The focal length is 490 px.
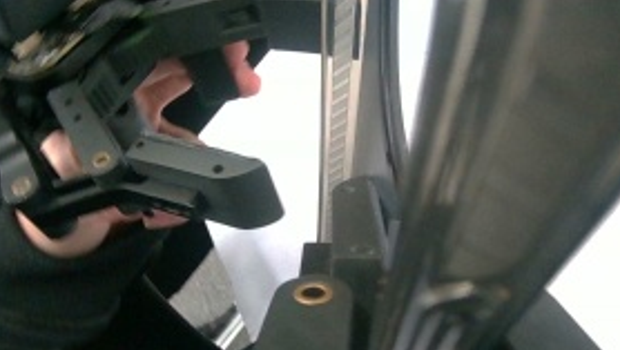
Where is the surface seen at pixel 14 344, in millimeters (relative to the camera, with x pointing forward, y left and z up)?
(238, 142, -82)

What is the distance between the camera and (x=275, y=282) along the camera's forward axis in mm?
303

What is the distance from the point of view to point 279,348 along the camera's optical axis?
0.062 meters

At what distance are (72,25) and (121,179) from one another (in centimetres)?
6.1

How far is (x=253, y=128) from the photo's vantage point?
425 mm

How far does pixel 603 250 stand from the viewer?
171 mm

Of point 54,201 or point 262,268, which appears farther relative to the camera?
point 262,268

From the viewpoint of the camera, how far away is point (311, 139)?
1.162 feet

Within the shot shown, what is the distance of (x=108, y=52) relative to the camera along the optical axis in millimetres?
175

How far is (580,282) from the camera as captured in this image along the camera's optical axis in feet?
0.561

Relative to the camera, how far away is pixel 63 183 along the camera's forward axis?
15.8cm

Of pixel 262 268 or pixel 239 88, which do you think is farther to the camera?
pixel 262 268

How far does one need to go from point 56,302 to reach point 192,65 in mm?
129

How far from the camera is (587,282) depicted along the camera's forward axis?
169mm

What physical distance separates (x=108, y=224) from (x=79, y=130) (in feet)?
0.220

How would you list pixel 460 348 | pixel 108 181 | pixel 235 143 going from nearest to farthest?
1. pixel 460 348
2. pixel 108 181
3. pixel 235 143

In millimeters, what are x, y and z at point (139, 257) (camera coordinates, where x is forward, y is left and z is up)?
(238, 82, -40)

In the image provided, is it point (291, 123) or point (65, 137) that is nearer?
point (65, 137)

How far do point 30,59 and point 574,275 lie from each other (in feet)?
0.669

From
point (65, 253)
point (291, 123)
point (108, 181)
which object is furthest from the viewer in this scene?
point (291, 123)

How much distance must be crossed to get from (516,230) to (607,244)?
0.154 m

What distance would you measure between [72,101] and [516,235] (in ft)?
0.483

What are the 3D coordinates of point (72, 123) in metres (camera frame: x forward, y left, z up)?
(0.153, 0.072, 0.016)
